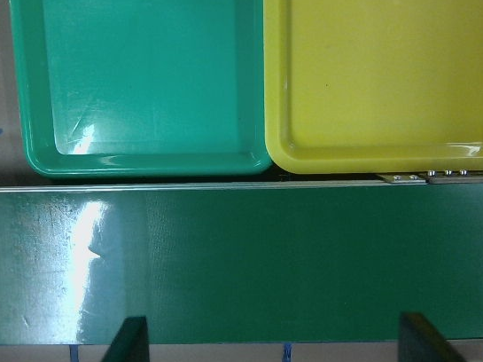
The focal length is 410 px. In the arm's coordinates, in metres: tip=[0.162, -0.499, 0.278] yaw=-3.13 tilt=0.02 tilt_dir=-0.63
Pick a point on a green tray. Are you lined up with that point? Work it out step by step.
Green tray: at (138, 55)
Going straight down, the gripper lands at: (257, 214)
Offset right in the picture: about -0.115 m
Offset up in the picture: about 0.154 m
Picture right, in the arm's axes = (cos(yaw), sin(yaw)) = (cos(-3.13), sin(-3.13)) = (-1.000, -0.012)
Picture up, in the arm's axes = (-sin(yaw), cos(yaw)) = (0.012, -1.000)
Move = offset right * picture right + offset up * picture up = -0.115 * (-1.000, -0.012) + 0.154 * (0.012, -1.000) = (0.117, -0.153) m
Target = tip + move = (0.162, -0.499) + (0.117, -0.153) = (0.279, -0.652) m
Length of the move = sqrt(0.117^2 + (-0.153)^2) = 0.193 m
Lined up (within 0.02 m)? 0.193 >= 0.02, so no
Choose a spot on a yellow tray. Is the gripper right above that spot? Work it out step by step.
Yellow tray: at (393, 59)
Going straight down, the gripper lands at: (257, 214)
Offset right in the picture: about 0.141 m
Offset up in the picture: about 0.143 m
Picture right, in the arm's axes = (cos(yaw), sin(yaw)) = (cos(-3.13), sin(-3.13)) = (-1.000, -0.012)
Picture up, in the arm's axes = (-sin(yaw), cos(yaw)) = (0.012, -1.000)
Move = offset right * picture right + offset up * picture up = 0.141 * (-1.000, -0.012) + 0.143 * (0.012, -1.000) = (-0.139, -0.145) m
Target = tip + move = (0.162, -0.499) + (-0.139, -0.145) = (0.023, -0.644) m
Length of the move = sqrt((-0.139)^2 + (-0.145)^2) = 0.201 m
Lined up (within 0.02 m)? 0.201 >= 0.02, so no
